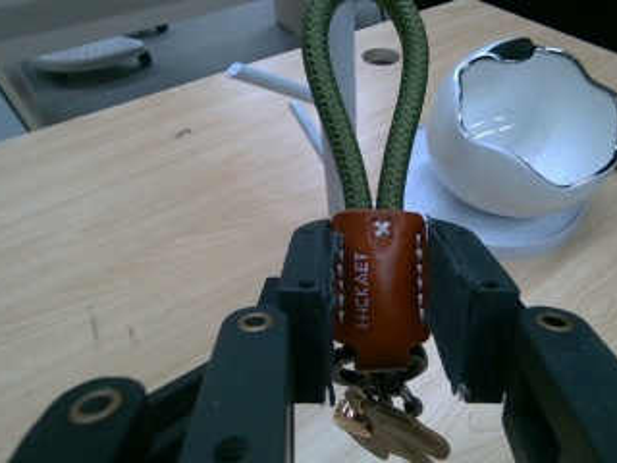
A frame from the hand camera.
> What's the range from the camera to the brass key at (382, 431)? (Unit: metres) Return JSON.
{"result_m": 0.097}
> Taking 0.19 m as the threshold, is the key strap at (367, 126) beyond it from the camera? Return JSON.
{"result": true}
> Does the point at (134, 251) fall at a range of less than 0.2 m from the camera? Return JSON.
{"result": false}
